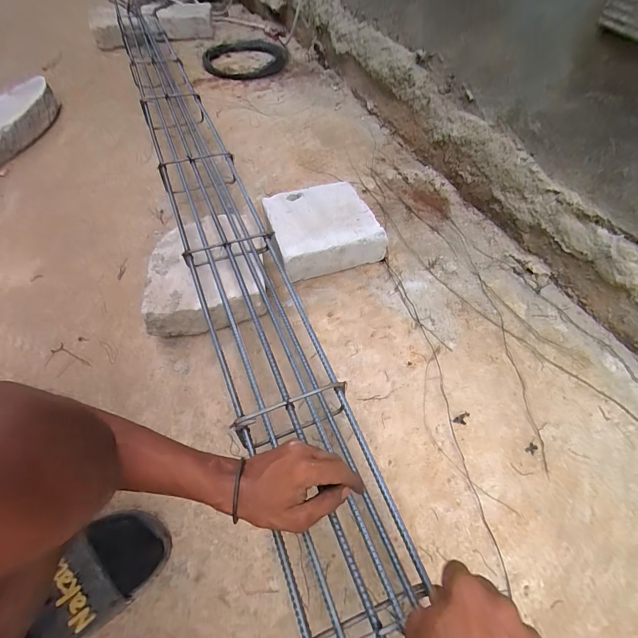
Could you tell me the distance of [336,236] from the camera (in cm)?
65.2

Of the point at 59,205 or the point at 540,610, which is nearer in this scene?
the point at 540,610

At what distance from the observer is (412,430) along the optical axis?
52.6 centimetres

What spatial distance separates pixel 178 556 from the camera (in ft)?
1.420

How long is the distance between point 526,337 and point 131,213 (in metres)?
0.910

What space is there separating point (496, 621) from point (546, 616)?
0.992 feet

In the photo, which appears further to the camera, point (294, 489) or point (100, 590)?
point (100, 590)

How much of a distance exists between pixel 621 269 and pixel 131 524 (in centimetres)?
82.6

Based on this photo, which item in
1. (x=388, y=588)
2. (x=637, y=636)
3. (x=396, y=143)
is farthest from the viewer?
(x=396, y=143)

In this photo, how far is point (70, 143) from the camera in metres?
1.073

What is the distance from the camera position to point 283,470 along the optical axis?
318mm

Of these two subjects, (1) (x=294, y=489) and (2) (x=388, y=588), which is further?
(2) (x=388, y=588)

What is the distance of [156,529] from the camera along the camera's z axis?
17.03 inches

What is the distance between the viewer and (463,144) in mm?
768

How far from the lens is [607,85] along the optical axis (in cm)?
51.1

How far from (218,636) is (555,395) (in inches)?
23.14

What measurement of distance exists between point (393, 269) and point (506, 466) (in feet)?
1.319

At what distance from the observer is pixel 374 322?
0.636 meters

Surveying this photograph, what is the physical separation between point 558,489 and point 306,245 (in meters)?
0.550

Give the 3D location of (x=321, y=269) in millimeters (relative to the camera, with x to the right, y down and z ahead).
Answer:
(5, -98, 678)

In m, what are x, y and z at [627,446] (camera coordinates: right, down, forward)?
(0.475, 0.196, 0.522)

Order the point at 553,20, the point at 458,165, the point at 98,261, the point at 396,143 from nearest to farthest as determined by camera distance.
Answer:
1. the point at 553,20
2. the point at 98,261
3. the point at 458,165
4. the point at 396,143

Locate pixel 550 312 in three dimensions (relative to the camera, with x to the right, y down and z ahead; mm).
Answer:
(449, -13, 657)
